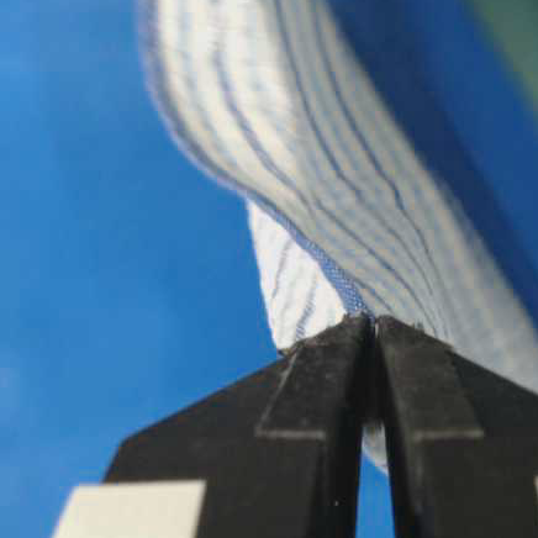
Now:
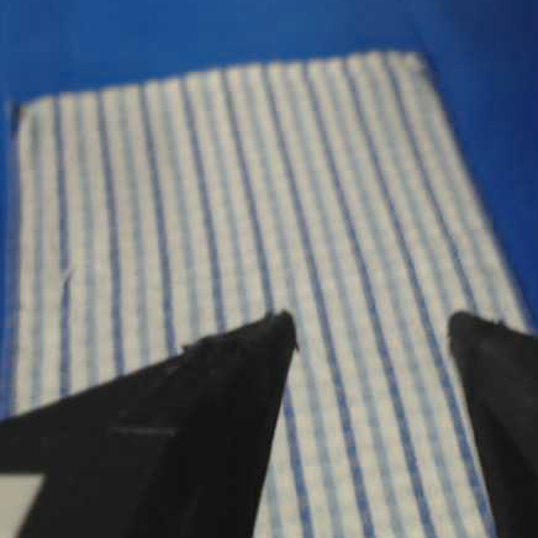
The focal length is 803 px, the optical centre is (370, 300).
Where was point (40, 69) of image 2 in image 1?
out of view
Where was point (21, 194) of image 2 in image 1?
out of view
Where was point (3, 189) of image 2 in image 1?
out of view
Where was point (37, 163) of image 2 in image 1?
out of view
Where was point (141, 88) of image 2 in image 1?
out of view
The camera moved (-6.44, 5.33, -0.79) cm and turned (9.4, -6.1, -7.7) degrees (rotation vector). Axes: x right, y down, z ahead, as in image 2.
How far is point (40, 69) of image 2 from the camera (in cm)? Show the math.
In image 1: out of view, so can't triangulate
Estimated depth: about 51.9 cm
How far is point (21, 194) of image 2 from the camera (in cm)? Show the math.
In image 1: out of view, so can't triangulate
Estimated depth: about 46.1 cm
